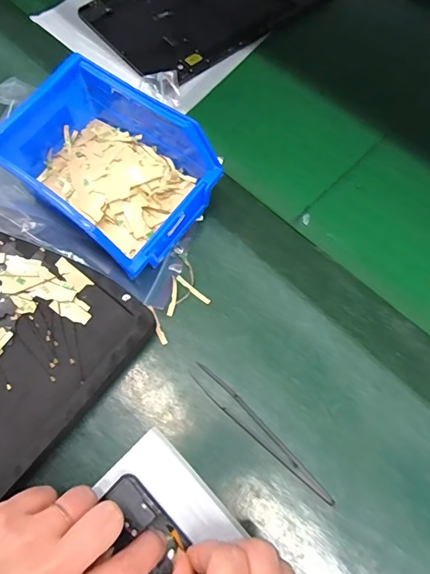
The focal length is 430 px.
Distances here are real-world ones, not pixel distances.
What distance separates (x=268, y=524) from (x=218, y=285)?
15.4 centimetres

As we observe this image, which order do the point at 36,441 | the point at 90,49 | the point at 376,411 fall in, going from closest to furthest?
the point at 36,441, the point at 376,411, the point at 90,49

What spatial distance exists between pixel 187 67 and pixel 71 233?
221mm

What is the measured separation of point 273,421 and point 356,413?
0.054 meters

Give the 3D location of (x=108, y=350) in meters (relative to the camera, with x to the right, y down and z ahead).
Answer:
(-0.072, 0.042, 0.288)

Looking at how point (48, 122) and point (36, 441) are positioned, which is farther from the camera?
point (48, 122)

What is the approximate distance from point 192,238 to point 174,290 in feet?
0.153

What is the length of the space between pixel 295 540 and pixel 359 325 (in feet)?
0.464

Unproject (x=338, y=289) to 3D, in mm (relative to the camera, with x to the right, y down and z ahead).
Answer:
(87, 0, 326)

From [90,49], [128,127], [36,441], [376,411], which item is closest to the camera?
[36,441]

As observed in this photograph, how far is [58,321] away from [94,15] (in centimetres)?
35.1

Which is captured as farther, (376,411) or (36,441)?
(376,411)

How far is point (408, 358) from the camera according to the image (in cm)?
31.6

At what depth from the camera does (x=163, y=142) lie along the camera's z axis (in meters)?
0.336

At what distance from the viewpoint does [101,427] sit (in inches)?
11.52

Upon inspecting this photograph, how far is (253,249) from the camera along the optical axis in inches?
13.29

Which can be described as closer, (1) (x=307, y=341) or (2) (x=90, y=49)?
(1) (x=307, y=341)

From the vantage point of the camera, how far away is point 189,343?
0.313m

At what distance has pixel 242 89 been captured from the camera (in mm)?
416

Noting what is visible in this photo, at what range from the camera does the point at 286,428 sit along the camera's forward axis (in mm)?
297

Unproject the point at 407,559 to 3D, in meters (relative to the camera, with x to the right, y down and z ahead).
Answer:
(0.110, 0.158, 0.281)

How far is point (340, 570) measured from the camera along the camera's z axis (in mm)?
275

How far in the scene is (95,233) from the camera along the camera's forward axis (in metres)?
0.261
